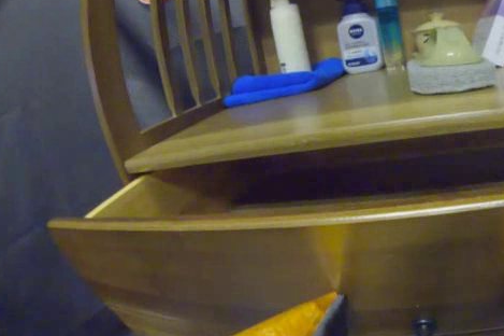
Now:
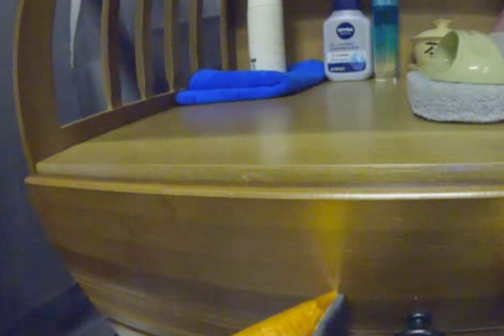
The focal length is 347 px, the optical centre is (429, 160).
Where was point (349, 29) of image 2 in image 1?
[359, 30]
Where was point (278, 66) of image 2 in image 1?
[305, 66]
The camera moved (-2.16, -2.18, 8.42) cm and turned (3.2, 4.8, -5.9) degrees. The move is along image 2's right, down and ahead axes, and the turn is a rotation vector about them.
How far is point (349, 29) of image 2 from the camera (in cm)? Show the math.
Same point in image 1: (359, 30)
Lens distortion: too large to triangulate
Depth: about 39.6 cm
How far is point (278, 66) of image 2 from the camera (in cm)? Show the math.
Same point in image 1: (305, 66)
Lens distortion: too large to triangulate
Depth: about 37.9 cm
